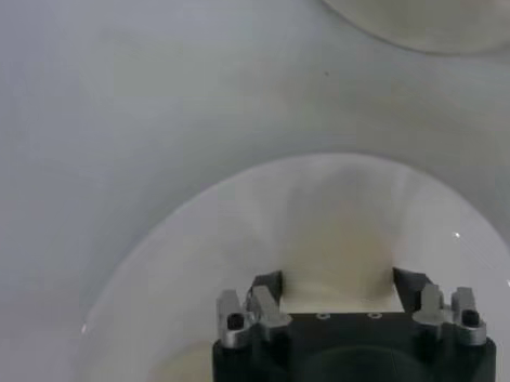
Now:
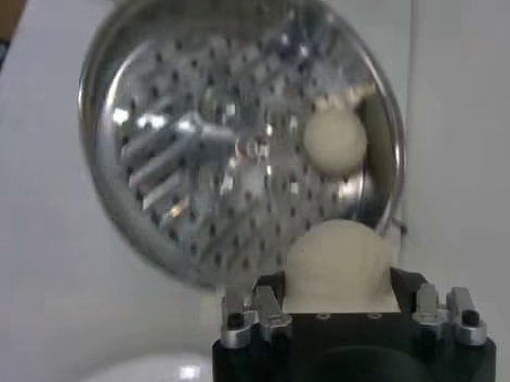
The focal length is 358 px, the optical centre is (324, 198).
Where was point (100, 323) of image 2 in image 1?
[240, 111]
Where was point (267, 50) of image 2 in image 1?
out of view
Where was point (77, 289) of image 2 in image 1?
[198, 50]
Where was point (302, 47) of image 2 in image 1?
out of view
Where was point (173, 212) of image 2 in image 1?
out of view
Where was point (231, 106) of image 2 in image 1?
out of view
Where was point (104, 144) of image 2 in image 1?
out of view
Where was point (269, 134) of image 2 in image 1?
out of view
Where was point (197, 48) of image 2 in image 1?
out of view
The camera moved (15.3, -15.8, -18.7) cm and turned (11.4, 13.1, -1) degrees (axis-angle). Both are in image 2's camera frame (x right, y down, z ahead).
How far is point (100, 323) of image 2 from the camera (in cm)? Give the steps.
In image 1: (240, 111)
Lens distortion: small
With the camera's turn undone = (240, 111) rotated by (-11.4, -13.1, 1) degrees = (152, 178)
Parallax in y = 178 - 323 = -145 px
Pixels from centre = 178 - 198 = -20 px
Depth = (focal length * move down - pixels from centre * move ahead) / parallax = (358 * (-15.8) - (-20) * (-18.7)) / (-145) = (-5656.4 - 374) / (-145) = -6030.4 / (-145) = 41.6 cm
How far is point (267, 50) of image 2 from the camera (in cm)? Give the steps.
In image 1: out of view, so can't triangulate
Depth ≈ 40.9 cm
